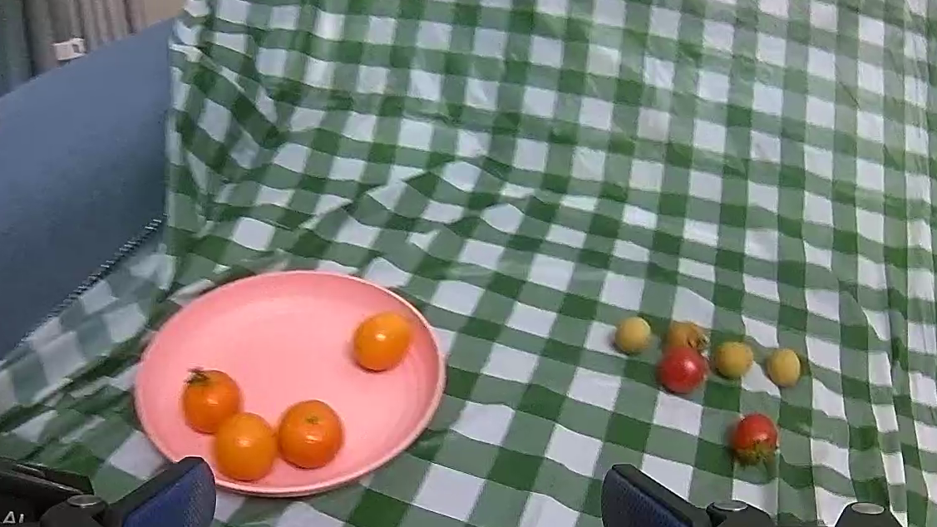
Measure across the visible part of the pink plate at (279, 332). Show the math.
Actual span ≈ 19.7 cm
Edge pixels: (135, 384), (443, 384)
Span in pixels = 443 − 135 = 308 px
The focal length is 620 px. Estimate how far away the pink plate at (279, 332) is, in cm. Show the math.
Distance from the camera = focal length × actual span ÷ span in pixels = 620 × 19.7 ÷ 308 = 39.7 cm
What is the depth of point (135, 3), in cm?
96.9
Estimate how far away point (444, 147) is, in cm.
63.3
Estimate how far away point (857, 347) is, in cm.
42.1
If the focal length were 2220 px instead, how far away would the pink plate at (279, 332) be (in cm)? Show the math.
Distance from the camera = focal length × actual span ÷ span in pixels = 2220 × 19.7 ÷ 308 = 142.0 cm
